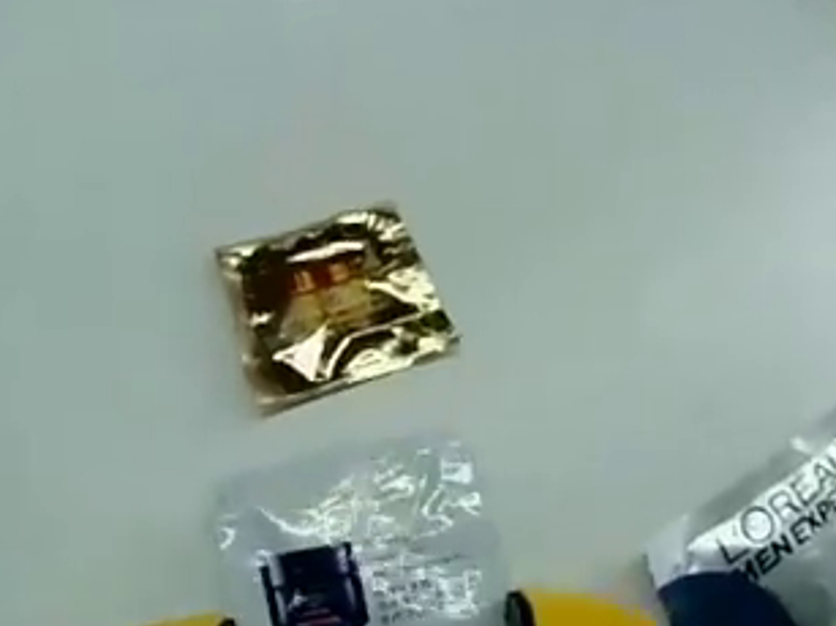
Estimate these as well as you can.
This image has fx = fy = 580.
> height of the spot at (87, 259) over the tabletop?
0 millimetres
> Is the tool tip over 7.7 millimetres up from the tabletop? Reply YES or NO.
YES
